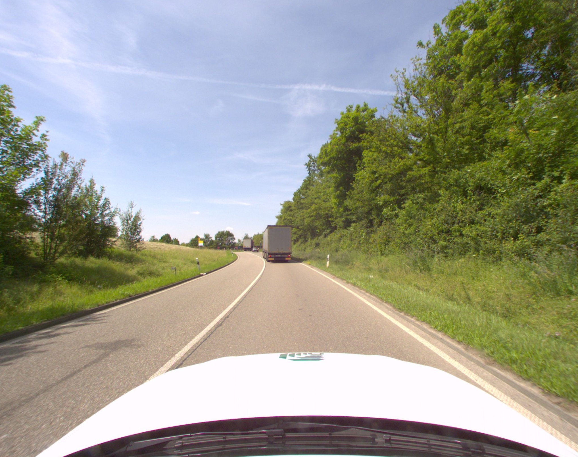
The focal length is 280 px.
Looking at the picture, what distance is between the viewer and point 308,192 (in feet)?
153

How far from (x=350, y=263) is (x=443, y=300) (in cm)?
1338

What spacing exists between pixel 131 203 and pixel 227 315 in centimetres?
1846

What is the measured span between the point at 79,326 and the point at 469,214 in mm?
11683

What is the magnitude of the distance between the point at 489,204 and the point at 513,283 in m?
4.40

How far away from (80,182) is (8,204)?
291 centimetres

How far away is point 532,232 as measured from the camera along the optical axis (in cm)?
728

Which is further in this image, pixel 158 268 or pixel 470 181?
pixel 158 268

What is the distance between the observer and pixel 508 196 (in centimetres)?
801

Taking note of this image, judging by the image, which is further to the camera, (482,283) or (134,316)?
(134,316)

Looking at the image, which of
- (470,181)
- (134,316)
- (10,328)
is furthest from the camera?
(470,181)

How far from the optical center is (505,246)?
23.9ft

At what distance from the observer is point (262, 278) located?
1448 centimetres

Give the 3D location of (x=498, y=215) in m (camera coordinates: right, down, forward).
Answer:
(6.57, -0.40, 8.43)

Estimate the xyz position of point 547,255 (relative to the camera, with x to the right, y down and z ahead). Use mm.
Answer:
(6102, 631, 6246)

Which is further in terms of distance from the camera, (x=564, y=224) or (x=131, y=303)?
(x=131, y=303)

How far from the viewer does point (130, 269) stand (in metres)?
15.2

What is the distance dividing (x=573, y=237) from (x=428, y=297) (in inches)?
123

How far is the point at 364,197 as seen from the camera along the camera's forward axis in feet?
77.0

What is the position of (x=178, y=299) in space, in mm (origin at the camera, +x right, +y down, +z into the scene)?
(-3567, 2285, 8937)

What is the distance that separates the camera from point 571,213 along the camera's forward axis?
19.8 feet

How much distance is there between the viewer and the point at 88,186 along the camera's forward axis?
1400cm

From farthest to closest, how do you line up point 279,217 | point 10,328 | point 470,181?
point 279,217, point 470,181, point 10,328
